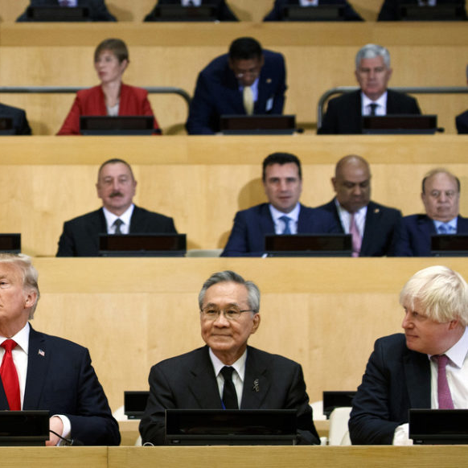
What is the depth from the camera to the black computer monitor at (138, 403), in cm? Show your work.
Opposite edges: (136, 390), (136, 419)
Real size across the line of sight ≈ 9.4 cm
Apparent size = 419 - 390 = 29 px
Focal length ≈ 2270 px
Distance = focal length × real size / apparent size = 2270 × 9.4 / 29 = 735.8 cm
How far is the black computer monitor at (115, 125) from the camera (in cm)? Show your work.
Opposite edges: (79, 125), (156, 125)
Real size across the line of sight ≈ 40.5 cm
Apparent size = 156 - 79 = 77 px
Distance = focal length × real size / apparent size = 2270 × 40.5 / 77 = 1194.0 cm
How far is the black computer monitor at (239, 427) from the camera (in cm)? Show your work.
Opposite edges: (164, 426), (298, 426)
Real size across the line of sight ≈ 31.1 cm
Apparent size = 298 - 164 = 134 px
Distance = focal length × real size / apparent size = 2270 × 31.1 / 134 = 526.8 cm
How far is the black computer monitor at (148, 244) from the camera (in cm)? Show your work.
Opposite edges: (99, 245), (186, 245)
Real size across the line of sight ≈ 35.5 cm
Apparent size = 186 - 99 = 87 px
Distance = focal length × real size / apparent size = 2270 × 35.5 / 87 = 926.3 cm
